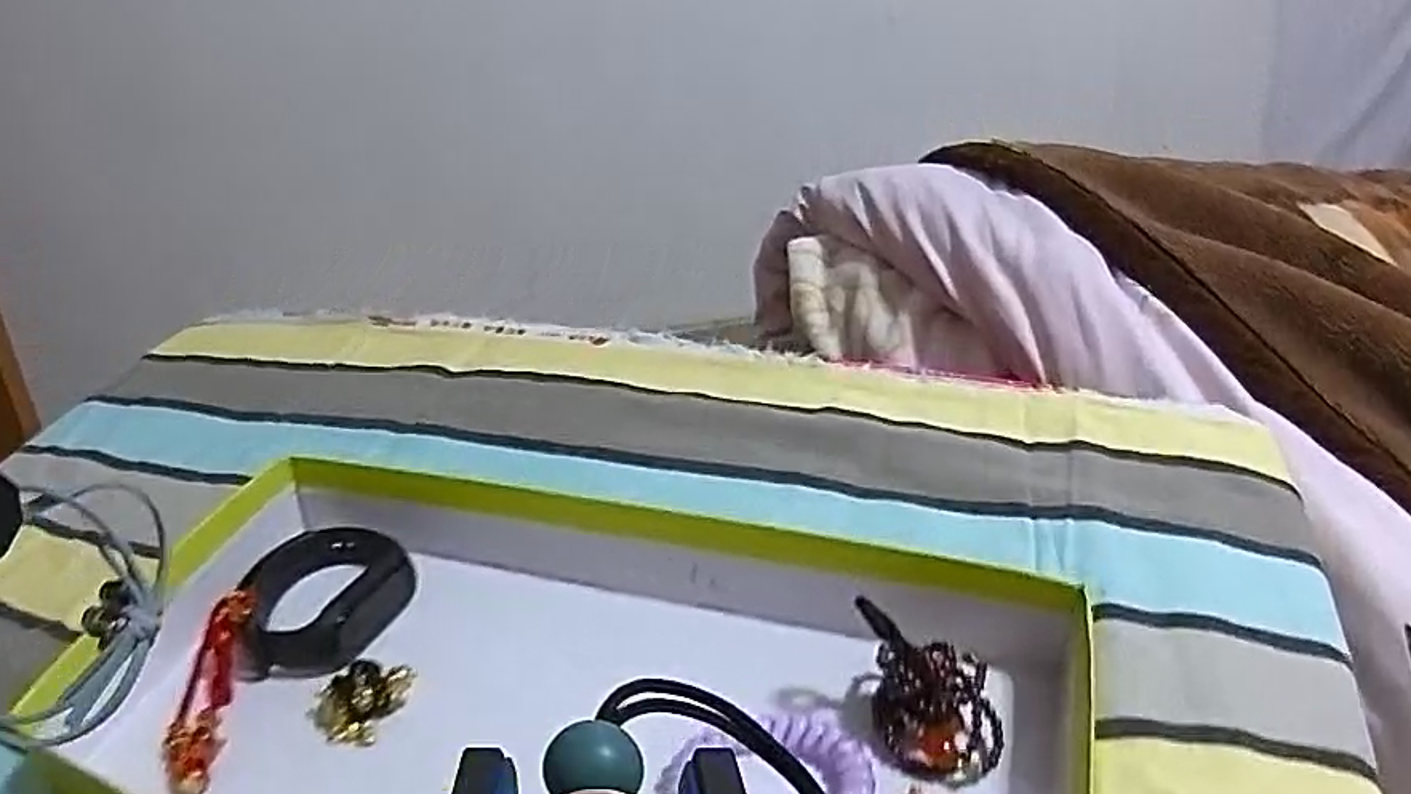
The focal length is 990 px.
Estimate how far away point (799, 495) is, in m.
0.357
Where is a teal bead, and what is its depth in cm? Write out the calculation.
Pixel: (591, 756)
Edge pixels: (542, 760), (641, 755)
Size in pixels = sqrt((641 - 542)^2 + (760 - 755)^2) = 99 px
Actual size: about 1.3 cm
Depth = focal length * actual size / size in pixels = 990 * 1.3 / 99 = 13.0 cm
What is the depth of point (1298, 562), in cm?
29.4
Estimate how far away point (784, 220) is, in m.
0.748
